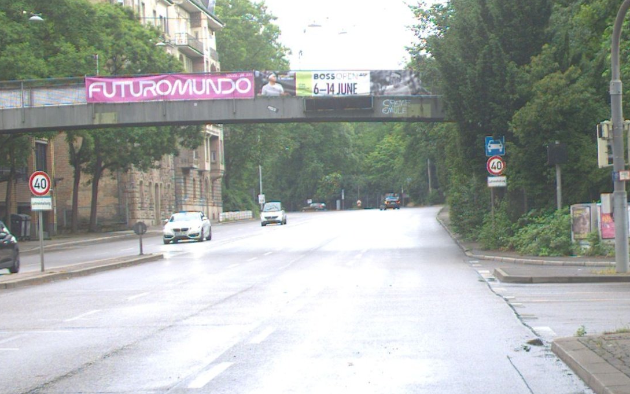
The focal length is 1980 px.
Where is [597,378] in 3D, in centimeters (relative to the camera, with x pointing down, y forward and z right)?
(156, 1711, 245)

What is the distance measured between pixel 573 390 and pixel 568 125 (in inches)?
1639

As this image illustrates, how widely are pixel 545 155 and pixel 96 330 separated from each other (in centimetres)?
3346

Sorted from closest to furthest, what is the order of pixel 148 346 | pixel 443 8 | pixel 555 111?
pixel 148 346
pixel 555 111
pixel 443 8

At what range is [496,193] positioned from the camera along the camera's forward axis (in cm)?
6754

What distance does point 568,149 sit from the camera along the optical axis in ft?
186

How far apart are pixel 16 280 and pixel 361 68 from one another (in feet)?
107

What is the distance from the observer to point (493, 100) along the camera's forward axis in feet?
198

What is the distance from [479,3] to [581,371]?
49999 mm

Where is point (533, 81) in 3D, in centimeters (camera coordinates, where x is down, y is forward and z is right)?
(-343, 5906, 652)

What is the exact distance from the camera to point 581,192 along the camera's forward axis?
190 ft

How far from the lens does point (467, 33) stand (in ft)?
232

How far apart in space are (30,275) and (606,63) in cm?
2512

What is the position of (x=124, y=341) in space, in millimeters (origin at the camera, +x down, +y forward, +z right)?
(1736, 24038, -2304)

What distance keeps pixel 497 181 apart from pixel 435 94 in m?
5.93

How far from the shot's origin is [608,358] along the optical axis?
723 inches

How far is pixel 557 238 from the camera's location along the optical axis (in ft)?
178

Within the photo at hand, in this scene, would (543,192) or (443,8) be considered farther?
(443,8)

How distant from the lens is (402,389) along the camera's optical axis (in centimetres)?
1672

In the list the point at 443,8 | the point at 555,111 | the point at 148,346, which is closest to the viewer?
the point at 148,346

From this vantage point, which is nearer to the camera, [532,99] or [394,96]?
[532,99]

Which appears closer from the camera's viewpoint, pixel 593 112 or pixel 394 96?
pixel 593 112

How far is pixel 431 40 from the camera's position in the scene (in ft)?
230
